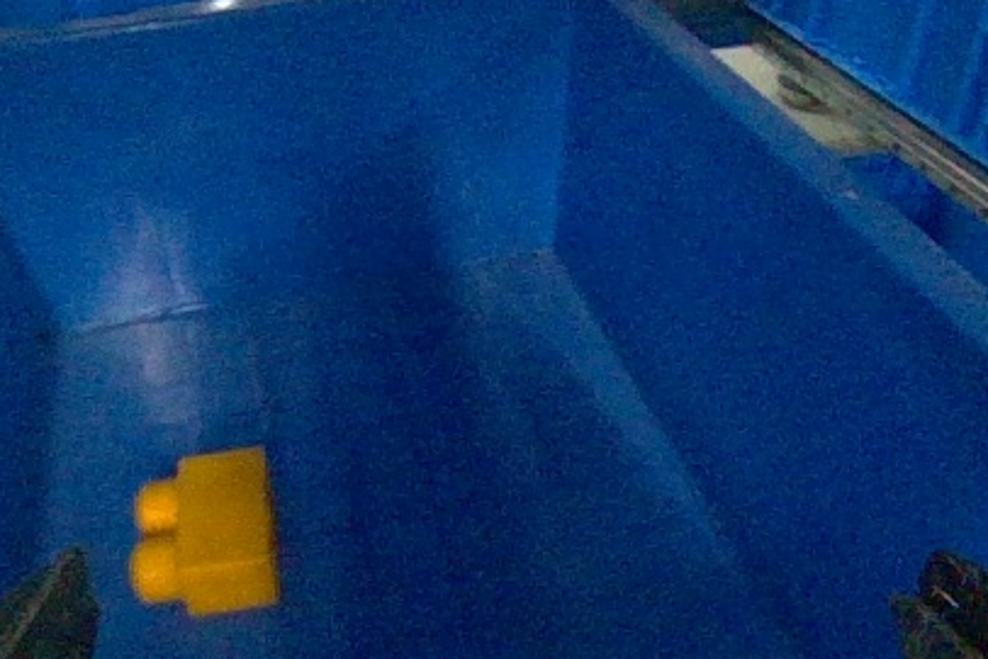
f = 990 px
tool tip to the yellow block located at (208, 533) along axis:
241 millimetres
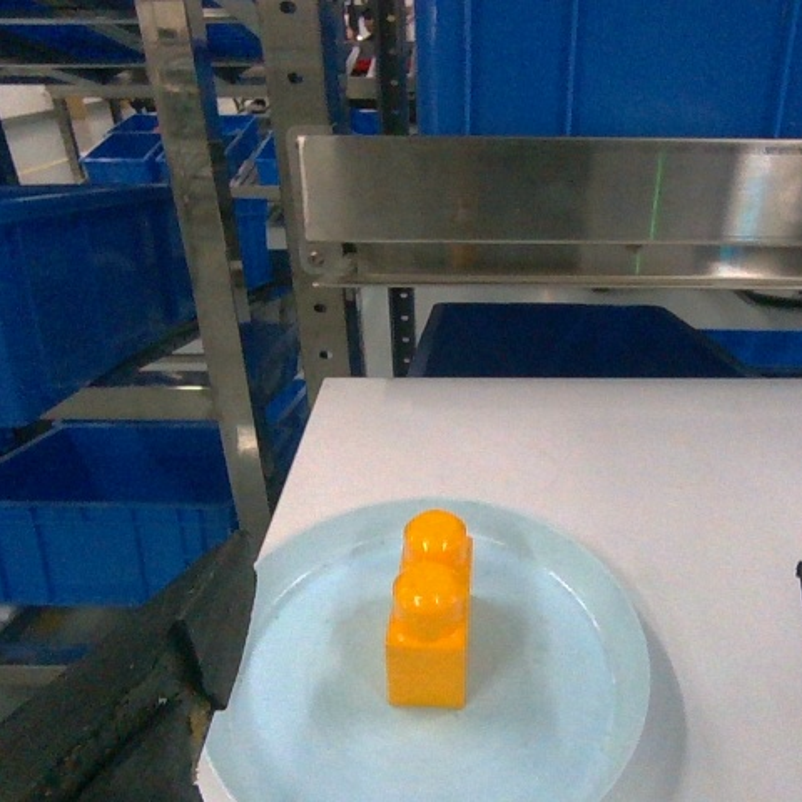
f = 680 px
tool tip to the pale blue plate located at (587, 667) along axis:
118 millimetres
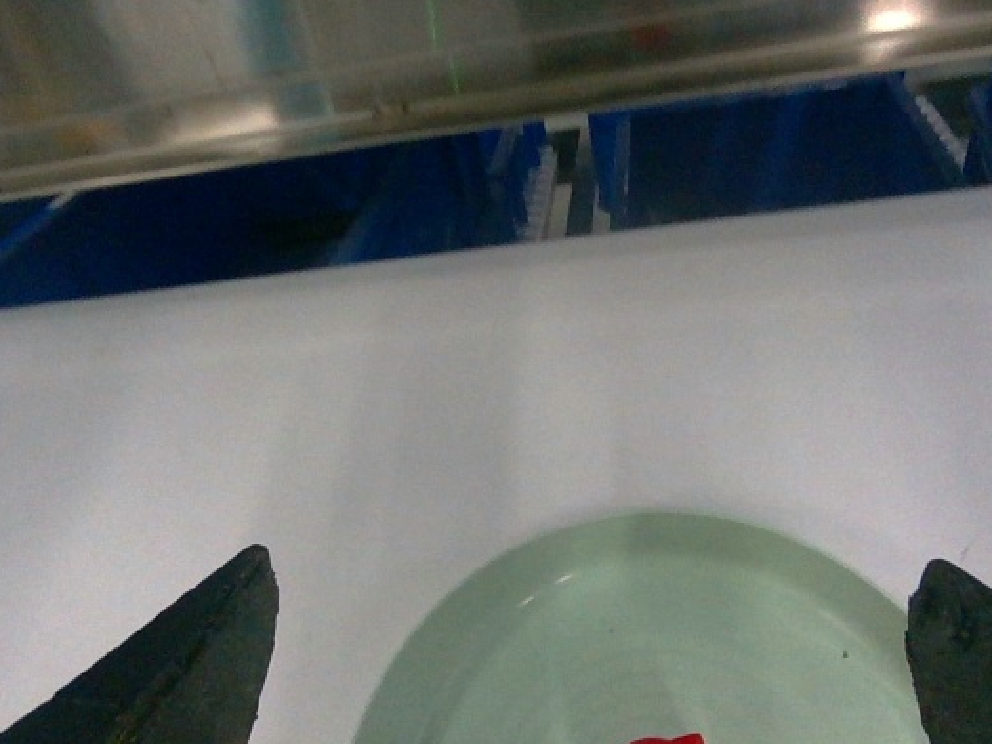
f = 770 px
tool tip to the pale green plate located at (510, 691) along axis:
94 millimetres
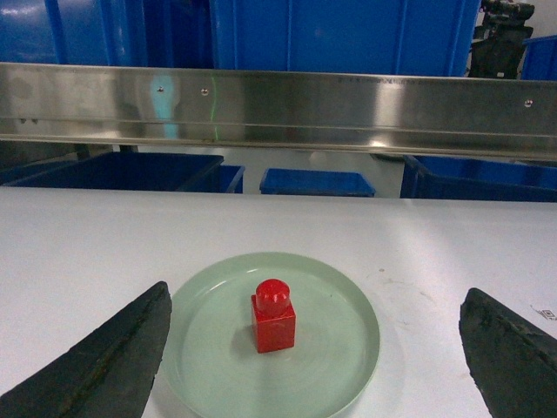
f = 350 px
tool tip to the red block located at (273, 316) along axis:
121 millimetres
